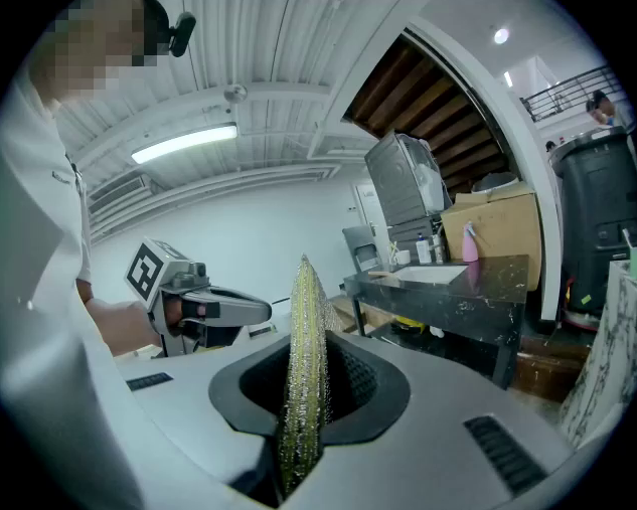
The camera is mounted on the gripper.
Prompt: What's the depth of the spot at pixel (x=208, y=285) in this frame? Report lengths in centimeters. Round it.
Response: 20

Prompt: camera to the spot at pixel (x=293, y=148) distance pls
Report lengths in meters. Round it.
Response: 2.28

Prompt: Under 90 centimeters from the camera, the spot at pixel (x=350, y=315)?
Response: no

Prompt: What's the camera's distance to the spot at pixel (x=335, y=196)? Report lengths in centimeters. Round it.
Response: 300

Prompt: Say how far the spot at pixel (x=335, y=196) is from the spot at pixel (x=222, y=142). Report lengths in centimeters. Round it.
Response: 221

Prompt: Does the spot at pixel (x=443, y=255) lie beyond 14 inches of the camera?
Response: yes

